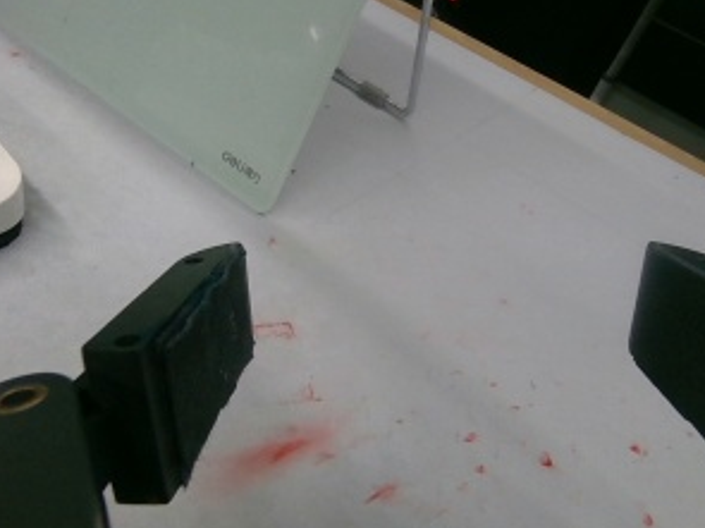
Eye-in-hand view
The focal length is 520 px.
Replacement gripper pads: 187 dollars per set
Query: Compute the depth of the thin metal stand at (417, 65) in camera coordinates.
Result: Approx. 29.2 cm
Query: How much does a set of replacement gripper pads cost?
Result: 187 dollars
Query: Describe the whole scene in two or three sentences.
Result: Two dark gripper jaws reach in over a white tabletop marked with red smudges and specks. A pale green board with a metal support stands near the top, and part of a white object with a dark base shows at the left edge. The table has a light brown edge, and the area beyond it is dark.
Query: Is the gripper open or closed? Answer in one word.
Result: Open
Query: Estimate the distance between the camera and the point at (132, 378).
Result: Approx. 6.7 cm
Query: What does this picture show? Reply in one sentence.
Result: It shows a gripper's dark jaws above a white table with red stains, with a pale green board propped up behind them.
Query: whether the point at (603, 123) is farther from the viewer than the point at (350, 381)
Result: Yes
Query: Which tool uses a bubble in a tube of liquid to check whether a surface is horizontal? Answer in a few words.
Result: A spirit level
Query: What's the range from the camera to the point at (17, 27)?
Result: Approx. 28.3 cm
